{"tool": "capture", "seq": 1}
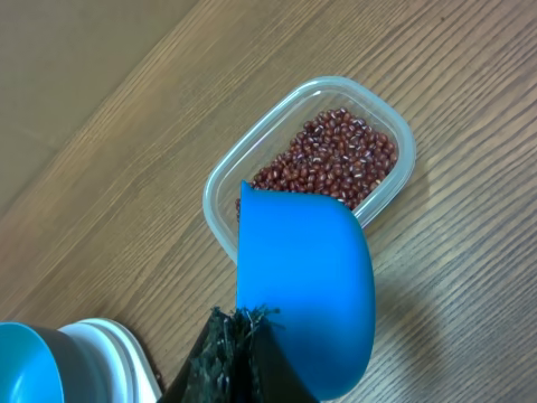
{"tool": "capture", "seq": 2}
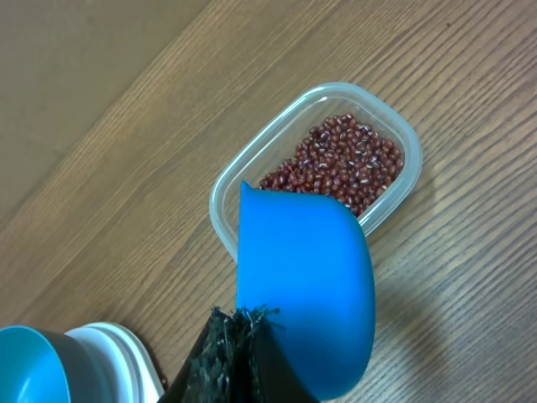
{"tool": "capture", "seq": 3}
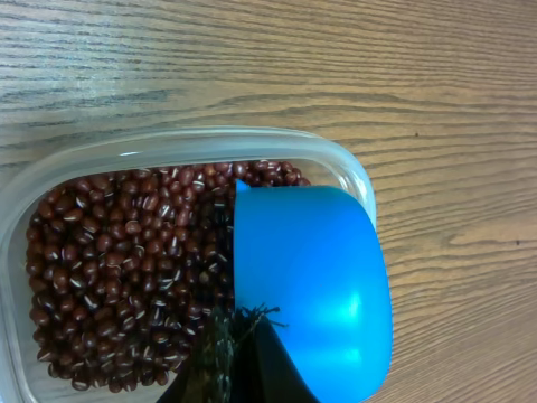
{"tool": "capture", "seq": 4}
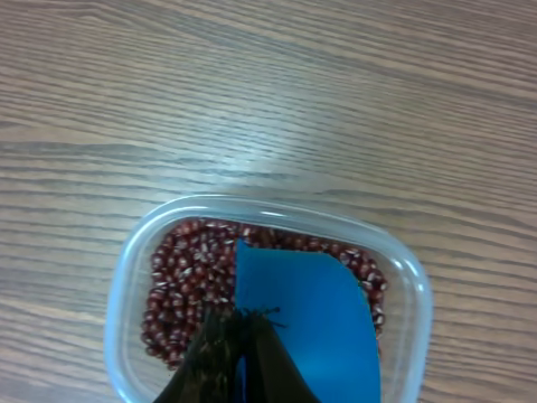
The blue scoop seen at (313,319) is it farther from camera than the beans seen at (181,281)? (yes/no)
no
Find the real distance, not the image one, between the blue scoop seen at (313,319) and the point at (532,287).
about 23 cm
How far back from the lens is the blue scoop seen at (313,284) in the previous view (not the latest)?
about 10 cm
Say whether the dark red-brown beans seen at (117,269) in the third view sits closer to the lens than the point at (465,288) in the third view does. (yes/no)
yes
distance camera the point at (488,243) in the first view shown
about 28 cm
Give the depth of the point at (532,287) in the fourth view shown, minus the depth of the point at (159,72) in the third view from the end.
-22 cm
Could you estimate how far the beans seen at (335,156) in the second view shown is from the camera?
about 30 cm
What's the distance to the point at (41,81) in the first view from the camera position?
about 44 cm
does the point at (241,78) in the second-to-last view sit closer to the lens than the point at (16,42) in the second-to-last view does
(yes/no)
no
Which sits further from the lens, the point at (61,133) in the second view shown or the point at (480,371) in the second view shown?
the point at (61,133) in the second view shown
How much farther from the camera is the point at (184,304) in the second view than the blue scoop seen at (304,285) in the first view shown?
25 cm
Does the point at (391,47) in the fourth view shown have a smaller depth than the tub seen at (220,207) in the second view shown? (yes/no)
yes
